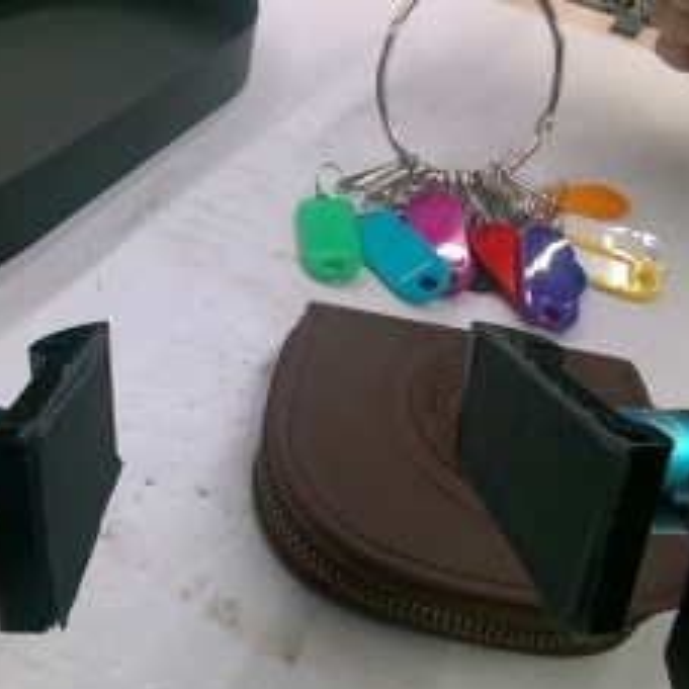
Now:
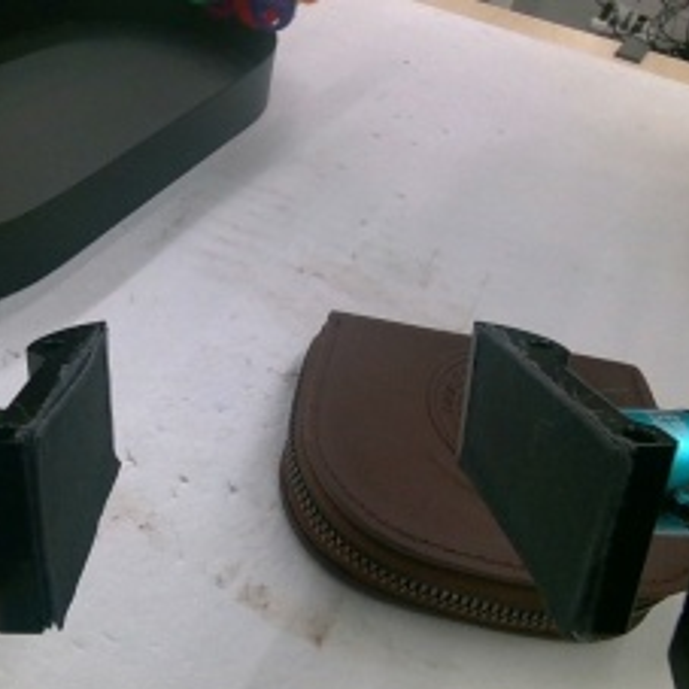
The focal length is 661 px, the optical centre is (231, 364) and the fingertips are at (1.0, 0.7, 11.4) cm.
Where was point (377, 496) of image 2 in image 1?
[354, 505]
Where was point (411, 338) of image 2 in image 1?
[393, 331]
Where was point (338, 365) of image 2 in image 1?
[316, 360]
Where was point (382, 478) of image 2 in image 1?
[359, 485]
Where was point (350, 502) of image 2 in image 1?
[324, 511]
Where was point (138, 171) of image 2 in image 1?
[107, 148]
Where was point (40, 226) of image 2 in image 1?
[4, 207]
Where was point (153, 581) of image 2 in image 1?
[114, 595]
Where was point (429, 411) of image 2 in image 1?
[411, 410]
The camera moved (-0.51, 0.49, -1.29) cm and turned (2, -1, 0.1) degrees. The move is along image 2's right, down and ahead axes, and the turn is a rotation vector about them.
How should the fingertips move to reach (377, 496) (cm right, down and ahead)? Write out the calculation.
In image 1: (354, 505)
Lens distortion: small
Corrected for the turn = (354, 505) rotated by (-2, 1, -0.1) degrees = (367, 530)
Disparity in y = 530 − 496 = 34 px
Pixels from centre = 530 − 364 = 166 px
Depth = (focal length × move down − pixels from centre × move ahead) ÷ disparity = (661 × 0.49 − 166 × (-1.29)) ÷ 34 = (323.89 − (-214.14)) ÷ 34 = 538.03 ÷ 34 = 15.8 cm
Right of the camera = (x − centre x) × depth ÷ focal length = (377 − 231) × 15.8 ÷ 661 = 3.5 cm
Down from the camera = (y − centre y) × depth ÷ focal length = (496 − 364) × 15.8 ÷ 661 = 3.2 cm
From the fingertips = (right, down, depth) − fingertips = (3.5, 3.2, 15.8) − (1.0, 0.7, 11.4) = (2.5, 2.5, 4.4) cm
If I closed now, would that point be between the fingertips? no
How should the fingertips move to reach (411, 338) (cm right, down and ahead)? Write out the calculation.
In image 1: (393, 331)
Lens distortion: small
Corrected for the turn = (393, 331) rotated by (-2, 1, -0.1) degrees = (405, 354)
Disparity in y = 354 − 338 = 16 px
Pixels from centre = 354 − 364 = -10 px
Depth = (focal length × move down − pixels from centre × move ahead) ÷ disparity = (661 × 0.49 − (-10) × (-1.29)) ÷ 16 = (323.89 − 12.9) ÷ 16 = 310.99 ÷ 16 = 19.4 cm
Right of the camera = (x − centre x) × depth ÷ focal length = (411 − 231) × 19.4 ÷ 661 = 5.3 cm
Down from the camera = (y − centre y) × depth ÷ focal length = (338 − 364) × 19.4 ÷ 661 = -0.8 cm
From the fingertips = (right, down, depth) − fingertips = (5.3, -0.8, 19.4) − (1.0, 0.7, 11.4) = (4.3, -1.5, 8.0) cm
If I closed now, would that point be between the fingertips? no
